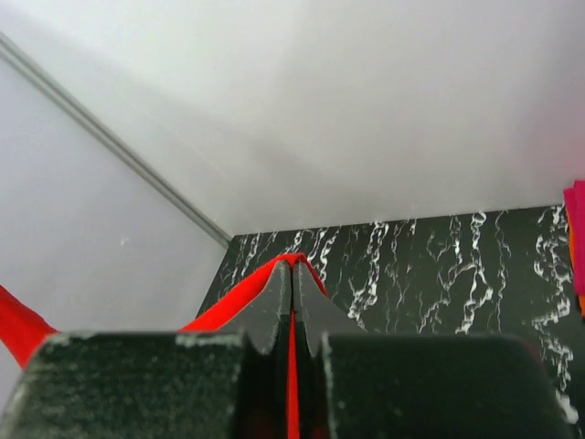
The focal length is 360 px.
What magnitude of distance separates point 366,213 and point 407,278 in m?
0.191

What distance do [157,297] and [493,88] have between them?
0.906 metres

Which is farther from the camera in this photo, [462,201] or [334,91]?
[462,201]

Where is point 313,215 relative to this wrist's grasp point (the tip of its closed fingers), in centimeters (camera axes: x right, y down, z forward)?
(4.8, -4.0, 77.4)

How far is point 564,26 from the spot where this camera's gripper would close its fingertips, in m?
0.489

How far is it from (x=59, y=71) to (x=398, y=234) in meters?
0.811

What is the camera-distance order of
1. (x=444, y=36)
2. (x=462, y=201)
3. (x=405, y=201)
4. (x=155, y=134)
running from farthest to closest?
(x=155, y=134)
(x=405, y=201)
(x=462, y=201)
(x=444, y=36)

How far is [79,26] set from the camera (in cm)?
63.8

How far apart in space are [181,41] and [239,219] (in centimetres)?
55.2

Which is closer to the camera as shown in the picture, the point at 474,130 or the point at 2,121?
the point at 474,130

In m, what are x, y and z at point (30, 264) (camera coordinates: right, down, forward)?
(-0.567, 0.088, 0.756)

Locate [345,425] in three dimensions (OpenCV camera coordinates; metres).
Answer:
(0.004, 0.017, 0.030)

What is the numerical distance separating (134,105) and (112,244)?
35.1cm

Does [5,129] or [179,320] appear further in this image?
[179,320]

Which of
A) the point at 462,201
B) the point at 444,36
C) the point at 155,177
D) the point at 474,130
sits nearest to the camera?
the point at 444,36

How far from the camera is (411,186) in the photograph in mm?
725

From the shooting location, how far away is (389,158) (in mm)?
680

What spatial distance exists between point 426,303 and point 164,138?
675 mm

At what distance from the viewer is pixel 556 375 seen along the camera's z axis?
500mm

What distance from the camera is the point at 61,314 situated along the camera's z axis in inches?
31.34

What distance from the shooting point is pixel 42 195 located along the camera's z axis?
2.564 ft

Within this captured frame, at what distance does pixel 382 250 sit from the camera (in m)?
0.803

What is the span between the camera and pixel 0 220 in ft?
2.366

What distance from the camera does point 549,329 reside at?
0.537m

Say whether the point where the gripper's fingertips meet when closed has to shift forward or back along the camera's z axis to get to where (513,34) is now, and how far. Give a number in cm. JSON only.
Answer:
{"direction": "forward", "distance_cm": 29.4}

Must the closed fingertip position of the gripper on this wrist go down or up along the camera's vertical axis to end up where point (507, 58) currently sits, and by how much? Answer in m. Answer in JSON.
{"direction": "up", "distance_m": 0.237}

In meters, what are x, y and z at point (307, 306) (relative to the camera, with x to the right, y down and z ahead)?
(0.003, 0.022, 0.096)
